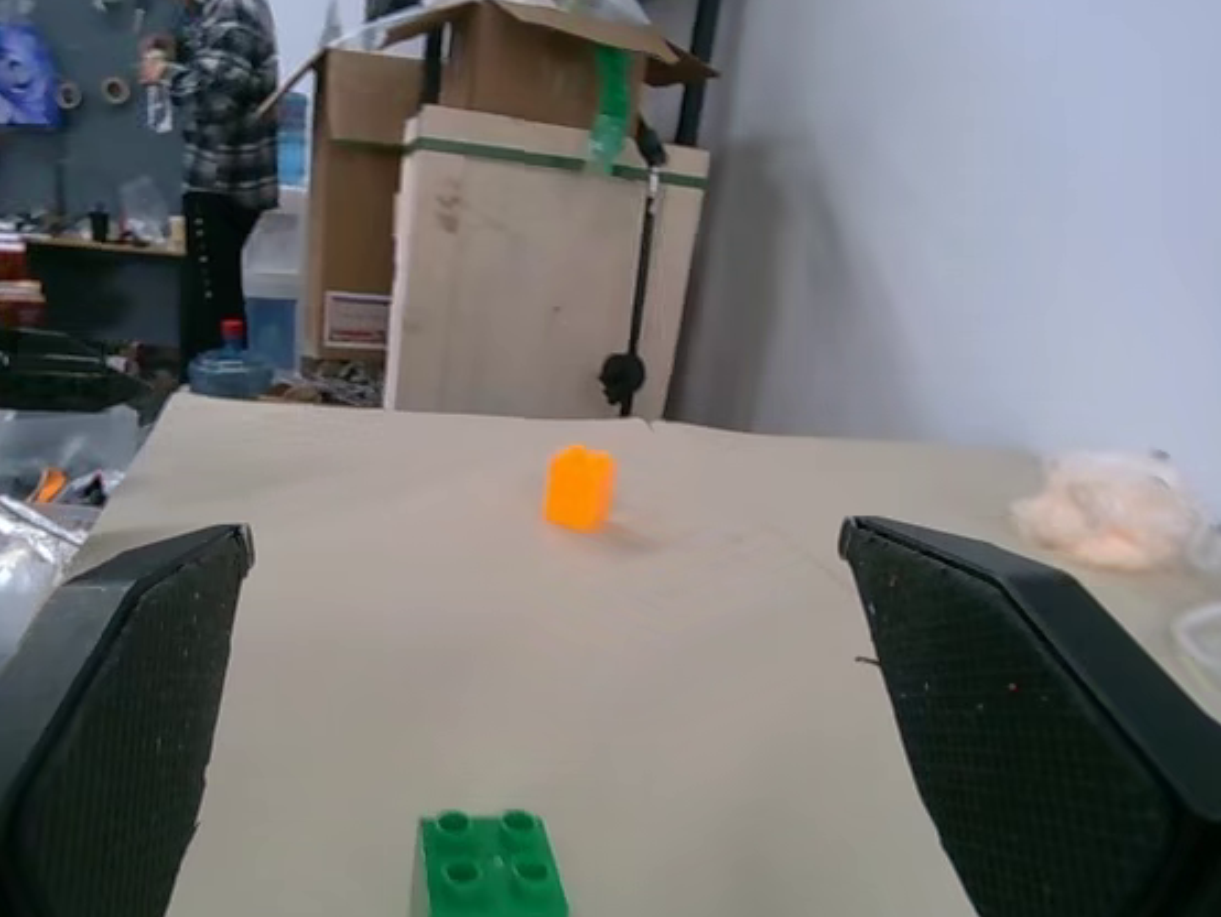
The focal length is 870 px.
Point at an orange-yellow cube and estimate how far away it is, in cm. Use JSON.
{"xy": [580, 475], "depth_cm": 50.8}
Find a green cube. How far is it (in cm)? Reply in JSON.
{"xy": [488, 889], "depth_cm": 19.7}
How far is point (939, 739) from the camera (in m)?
0.083
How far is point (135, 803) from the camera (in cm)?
7.0
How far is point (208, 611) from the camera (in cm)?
9.0
